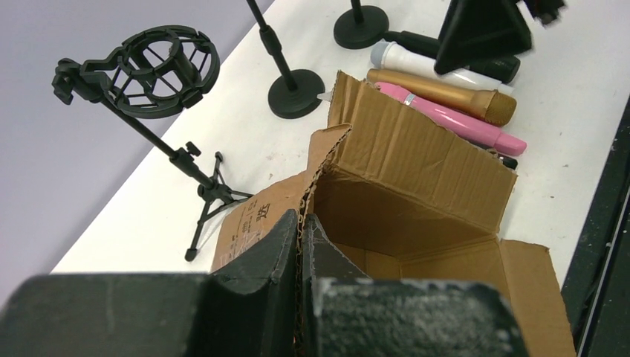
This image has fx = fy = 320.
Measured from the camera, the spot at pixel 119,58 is 26 centimeters away.
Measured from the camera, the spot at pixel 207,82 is 26 centimeters away.
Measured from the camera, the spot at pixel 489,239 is 32 centimeters away.
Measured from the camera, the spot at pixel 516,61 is 47 centimeters away.
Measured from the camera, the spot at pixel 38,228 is 54 centimeters away.
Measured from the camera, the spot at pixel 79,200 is 58 centimeters away.
